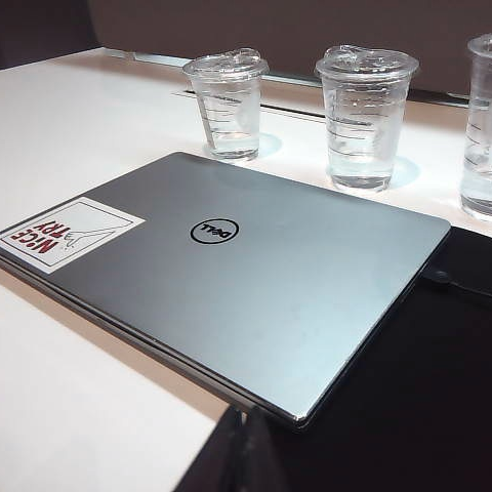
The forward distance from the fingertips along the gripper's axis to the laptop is 217 mm.
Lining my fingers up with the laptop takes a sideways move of 36 mm to the left.
